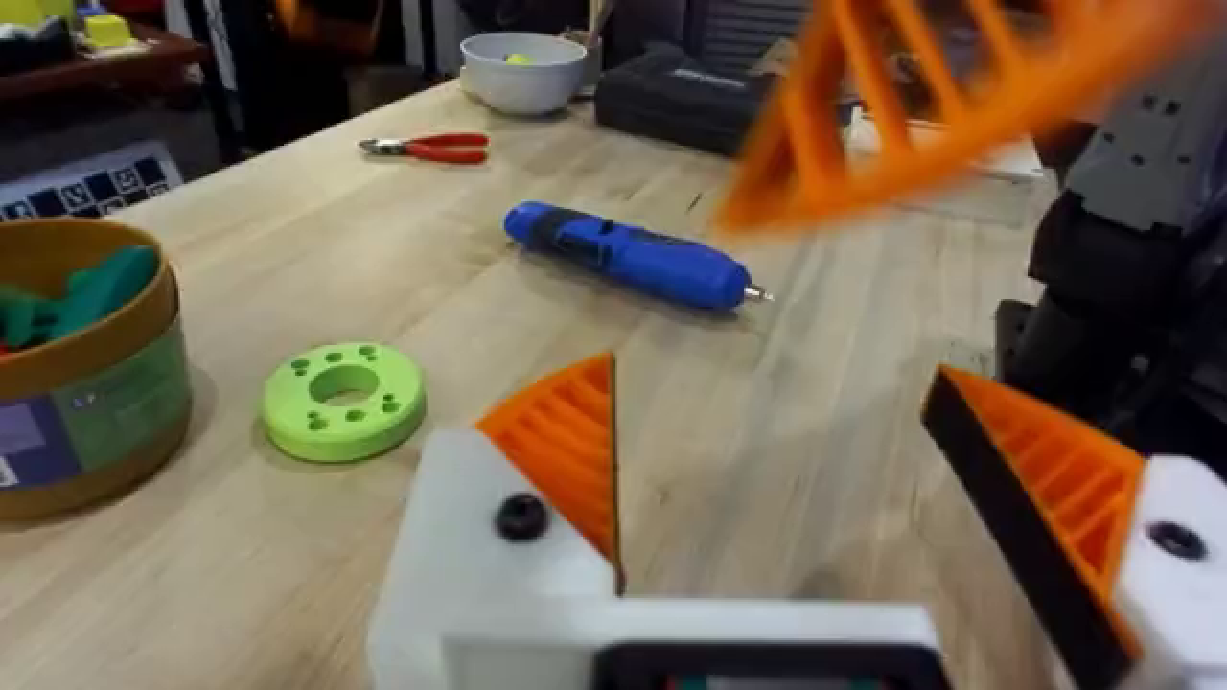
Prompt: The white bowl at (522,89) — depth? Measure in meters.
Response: 0.806

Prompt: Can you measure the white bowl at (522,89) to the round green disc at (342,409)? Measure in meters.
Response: 0.541

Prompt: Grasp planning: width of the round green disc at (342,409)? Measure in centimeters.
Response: 8.6

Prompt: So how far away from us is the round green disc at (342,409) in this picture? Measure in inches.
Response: 15.1

